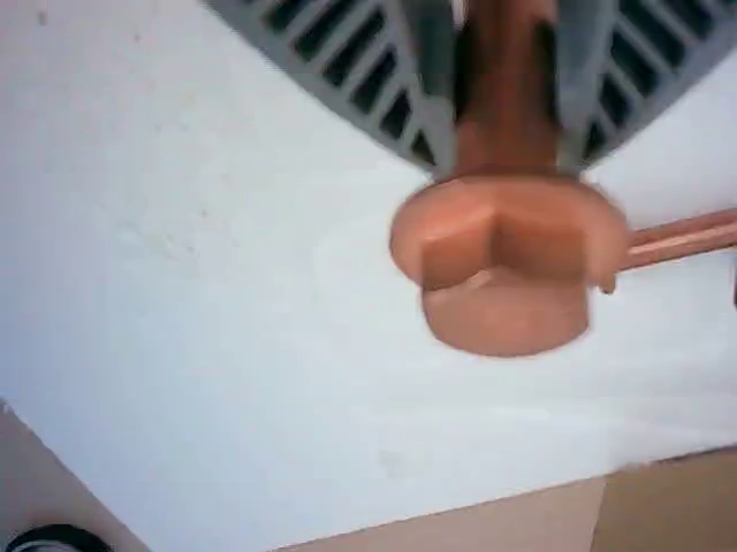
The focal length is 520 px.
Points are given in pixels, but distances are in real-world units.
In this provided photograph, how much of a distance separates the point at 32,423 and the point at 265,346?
16.0 centimetres

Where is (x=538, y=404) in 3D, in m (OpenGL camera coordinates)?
(0.113, -0.085, -0.348)

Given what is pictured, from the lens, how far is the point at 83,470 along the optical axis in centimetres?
35.3

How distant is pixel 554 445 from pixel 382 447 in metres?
0.117

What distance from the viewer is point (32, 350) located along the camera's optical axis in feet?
1.094

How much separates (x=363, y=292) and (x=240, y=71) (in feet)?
0.493

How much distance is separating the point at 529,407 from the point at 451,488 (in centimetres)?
7.9

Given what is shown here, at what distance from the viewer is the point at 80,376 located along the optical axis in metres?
0.341

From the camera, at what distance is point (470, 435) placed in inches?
13.95

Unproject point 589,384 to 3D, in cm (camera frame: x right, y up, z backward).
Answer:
(14.6, -7.2, -34.4)

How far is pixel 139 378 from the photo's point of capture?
346 millimetres

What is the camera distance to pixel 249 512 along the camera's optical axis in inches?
14.46

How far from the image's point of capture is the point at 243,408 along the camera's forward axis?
0.353 metres

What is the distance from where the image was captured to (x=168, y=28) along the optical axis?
0.284 m
